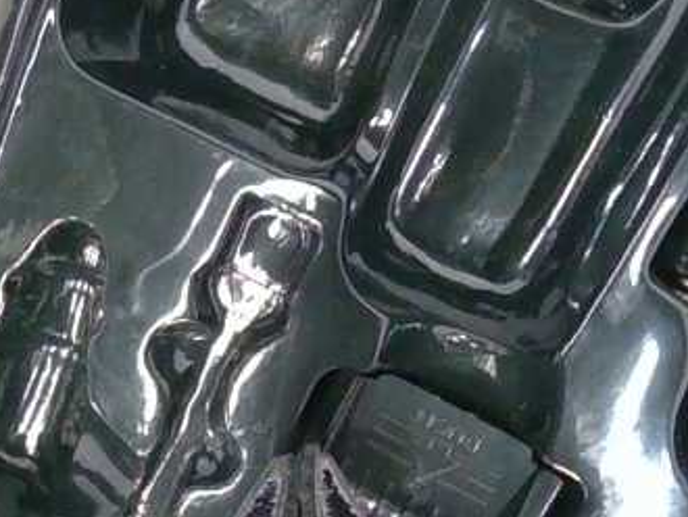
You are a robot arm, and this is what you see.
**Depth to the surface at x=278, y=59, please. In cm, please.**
17.1 centimetres

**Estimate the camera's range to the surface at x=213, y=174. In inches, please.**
5.5 inches

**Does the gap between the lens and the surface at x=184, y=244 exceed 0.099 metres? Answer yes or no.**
yes

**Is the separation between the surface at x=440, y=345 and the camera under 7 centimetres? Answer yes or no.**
no

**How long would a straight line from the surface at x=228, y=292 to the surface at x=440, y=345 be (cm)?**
3.8 centimetres

